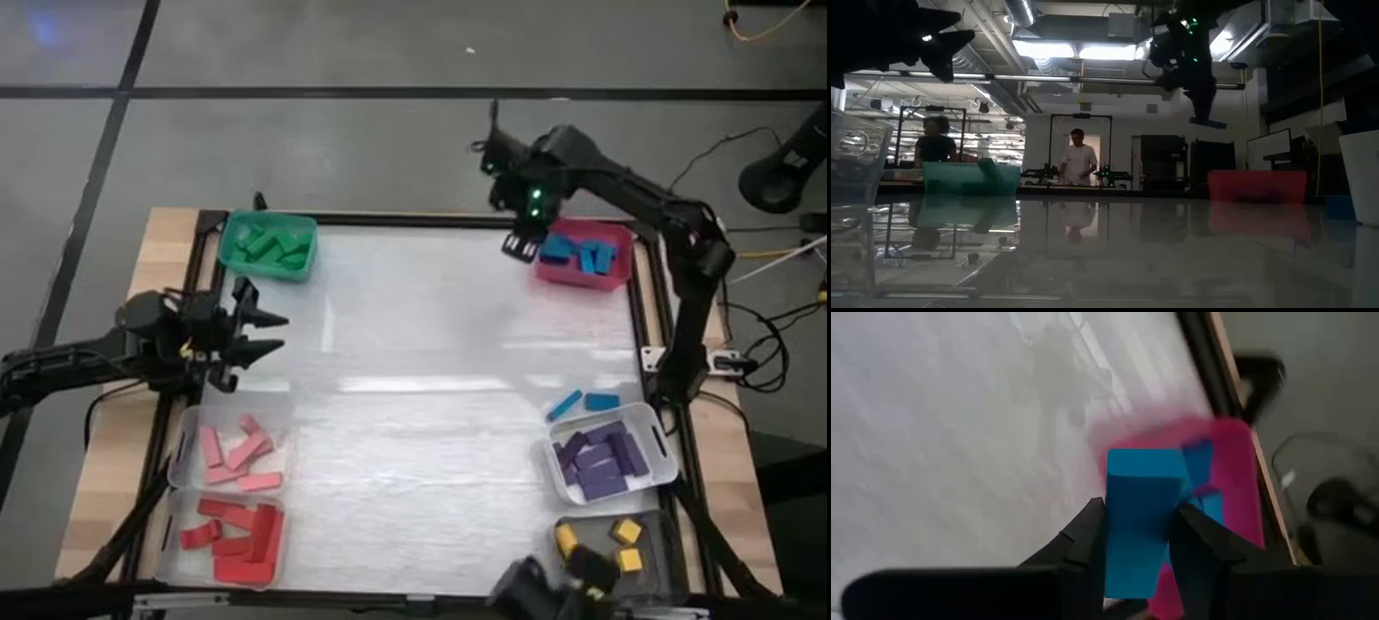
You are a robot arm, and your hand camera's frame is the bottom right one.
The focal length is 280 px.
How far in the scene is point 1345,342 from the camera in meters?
1.066

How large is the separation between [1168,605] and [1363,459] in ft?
4.983

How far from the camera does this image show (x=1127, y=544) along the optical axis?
0.103 metres

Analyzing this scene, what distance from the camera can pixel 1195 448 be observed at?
26.9 cm

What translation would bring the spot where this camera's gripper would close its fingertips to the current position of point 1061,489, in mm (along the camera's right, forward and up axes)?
(-56, 179, -5)

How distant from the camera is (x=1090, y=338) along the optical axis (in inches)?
9.79

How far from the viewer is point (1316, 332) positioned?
1028mm

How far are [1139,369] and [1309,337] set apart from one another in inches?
44.35

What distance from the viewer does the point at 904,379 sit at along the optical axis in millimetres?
226

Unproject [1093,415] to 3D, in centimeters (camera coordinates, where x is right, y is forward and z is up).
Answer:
(-1.1, 27.7, 5.1)

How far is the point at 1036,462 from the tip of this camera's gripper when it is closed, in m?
0.182

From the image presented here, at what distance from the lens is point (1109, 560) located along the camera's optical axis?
0.353 feet

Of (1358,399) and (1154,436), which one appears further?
(1358,399)

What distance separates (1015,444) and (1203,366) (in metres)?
0.195

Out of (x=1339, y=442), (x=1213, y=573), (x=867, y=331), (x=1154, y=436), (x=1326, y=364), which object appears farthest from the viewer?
(x=1339, y=442)

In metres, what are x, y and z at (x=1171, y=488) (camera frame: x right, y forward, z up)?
(0.021, 0.089, -0.007)

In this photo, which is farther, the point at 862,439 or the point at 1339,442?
the point at 1339,442

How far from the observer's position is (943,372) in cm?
23.0

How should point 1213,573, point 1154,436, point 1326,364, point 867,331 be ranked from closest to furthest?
point 1213,573 → point 867,331 → point 1154,436 → point 1326,364

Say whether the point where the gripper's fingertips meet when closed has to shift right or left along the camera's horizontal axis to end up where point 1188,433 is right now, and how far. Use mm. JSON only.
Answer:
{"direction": "right", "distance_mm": 63}

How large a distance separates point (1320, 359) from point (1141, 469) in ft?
4.435

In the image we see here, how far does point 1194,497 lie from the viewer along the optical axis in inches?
11.45

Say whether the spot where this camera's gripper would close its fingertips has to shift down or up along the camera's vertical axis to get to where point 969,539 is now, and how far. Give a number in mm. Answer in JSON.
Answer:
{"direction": "down", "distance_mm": 57}

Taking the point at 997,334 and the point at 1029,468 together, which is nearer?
the point at 997,334

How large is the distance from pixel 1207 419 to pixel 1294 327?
1.026 meters

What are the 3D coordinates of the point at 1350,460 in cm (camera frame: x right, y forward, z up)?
(113.5, 127.7, 3.1)

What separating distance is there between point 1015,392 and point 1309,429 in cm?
133.6
